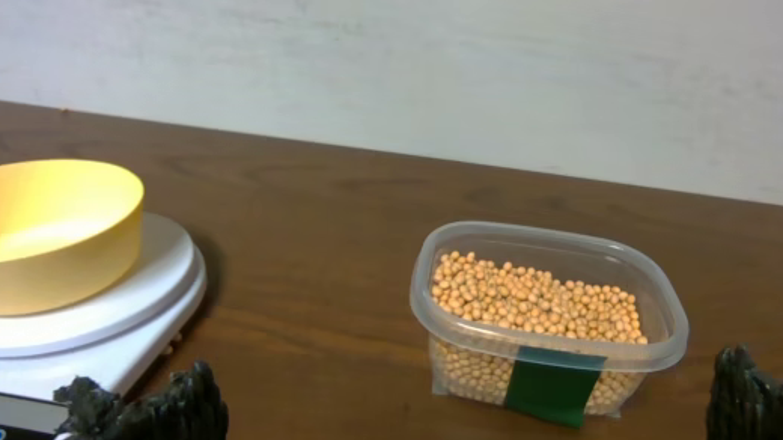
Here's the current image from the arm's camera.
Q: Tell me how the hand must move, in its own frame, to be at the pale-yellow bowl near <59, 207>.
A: 10.4 inches left, 1.8 inches down and 9.0 inches forward
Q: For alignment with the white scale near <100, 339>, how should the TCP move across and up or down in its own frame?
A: 7.9 inches left and 3.7 inches down
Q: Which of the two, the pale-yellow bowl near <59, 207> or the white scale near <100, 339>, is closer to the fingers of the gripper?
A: white scale
